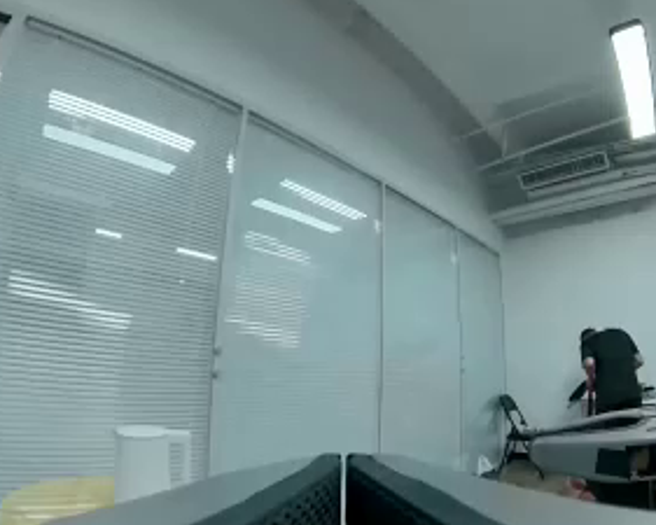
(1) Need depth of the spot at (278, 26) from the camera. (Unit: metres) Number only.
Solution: 2.12
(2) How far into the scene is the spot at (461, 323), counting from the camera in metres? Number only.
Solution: 3.12
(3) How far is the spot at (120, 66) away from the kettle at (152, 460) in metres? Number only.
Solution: 1.63
